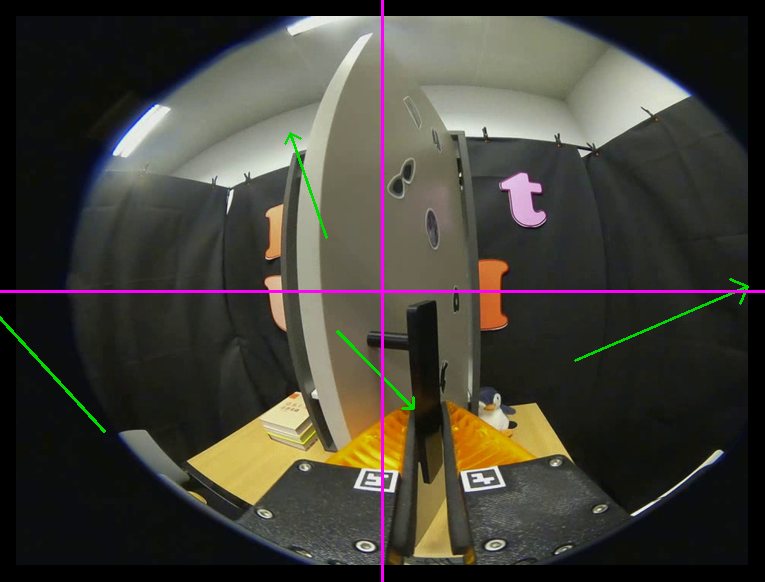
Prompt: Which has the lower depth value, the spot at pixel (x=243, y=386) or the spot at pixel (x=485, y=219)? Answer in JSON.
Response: {"value": "spot at pixel (x=485, y=219)"}

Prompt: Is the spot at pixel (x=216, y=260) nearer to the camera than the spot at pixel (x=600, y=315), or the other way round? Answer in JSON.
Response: {"value": "spot at pixel (x=600, y=315)"}

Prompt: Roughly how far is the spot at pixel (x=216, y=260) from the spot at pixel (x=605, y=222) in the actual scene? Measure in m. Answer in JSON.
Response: {"value_m": 0.485}

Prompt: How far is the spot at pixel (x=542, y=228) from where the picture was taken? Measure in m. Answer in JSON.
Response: {"value_m": 0.198}

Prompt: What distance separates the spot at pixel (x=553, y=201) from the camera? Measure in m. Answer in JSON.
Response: {"value_m": 0.191}

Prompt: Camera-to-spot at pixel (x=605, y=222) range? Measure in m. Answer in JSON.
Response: {"value_m": 0.170}

